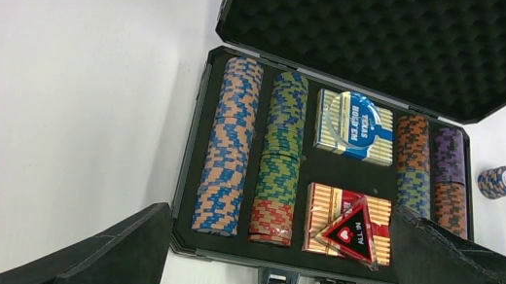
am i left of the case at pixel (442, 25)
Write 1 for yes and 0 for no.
1
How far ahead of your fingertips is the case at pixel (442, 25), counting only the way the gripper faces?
0.263 meters
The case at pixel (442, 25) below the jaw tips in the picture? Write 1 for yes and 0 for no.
0
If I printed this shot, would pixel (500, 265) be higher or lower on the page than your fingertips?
lower
